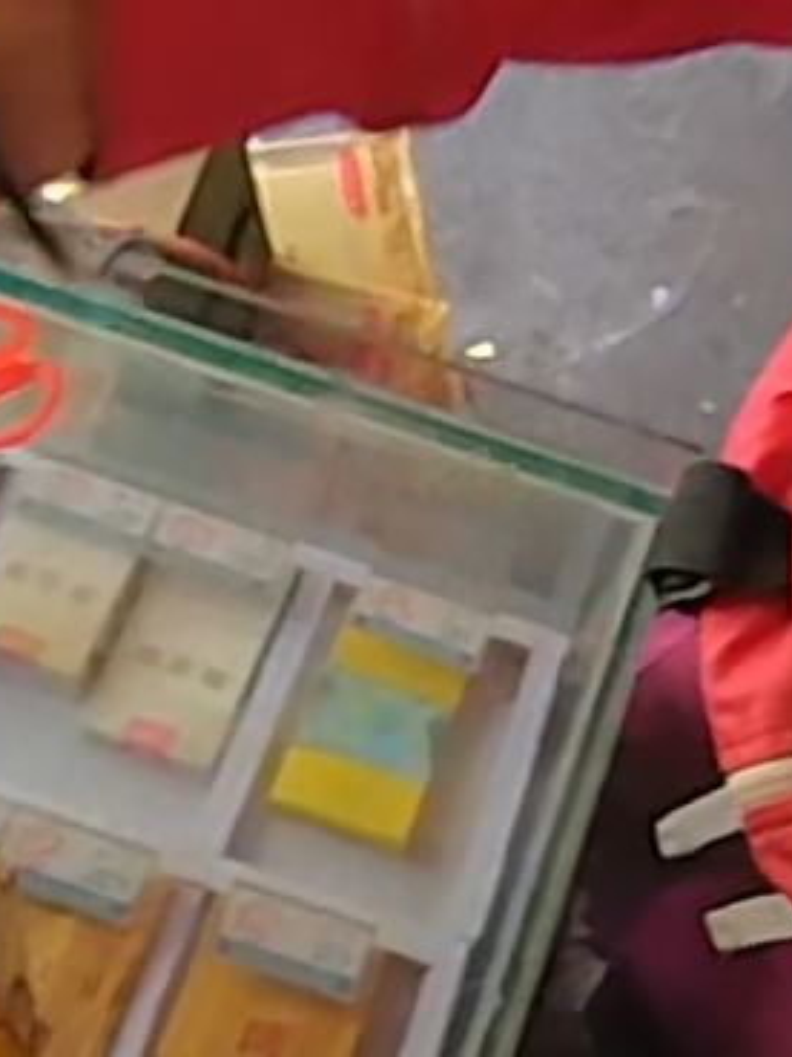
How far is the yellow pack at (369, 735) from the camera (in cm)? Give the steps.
Opposite edges: (408, 639), (334, 828)
Physical span ≈ 8.1 cm
Span in the image = √((408 − 334)² + (828 − 639)²) = 203 px
Focal length ≈ 1770 px
Depth = focal length × physical span / span in the image = 1770 × 8.1 / 203 = 70.6 cm
